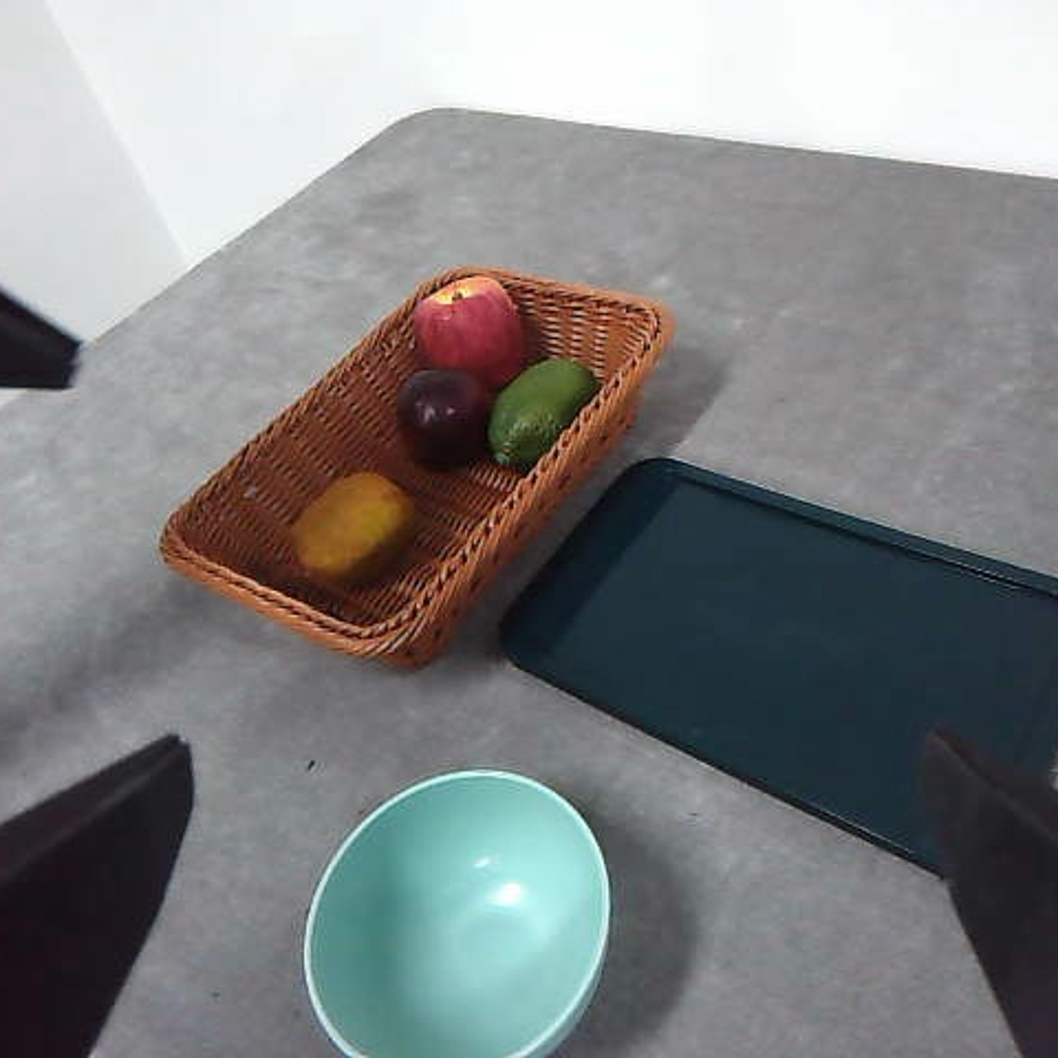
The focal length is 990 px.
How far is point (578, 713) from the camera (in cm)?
49.6
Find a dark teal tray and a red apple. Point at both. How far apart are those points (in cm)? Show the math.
Dark teal tray: at (785, 638), depth ≈ 49.5 cm
Red apple: at (466, 325), depth ≈ 61.4 cm
Gap across the image ≈ 24.8 cm
Depth gap = 61.4 − 49.5 = 11.9 cm
Total distance = √(gap across the image² + depth gap²) = √(24.8² + 11.9²) = 27.5 cm
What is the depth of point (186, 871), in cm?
48.1
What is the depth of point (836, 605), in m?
0.503
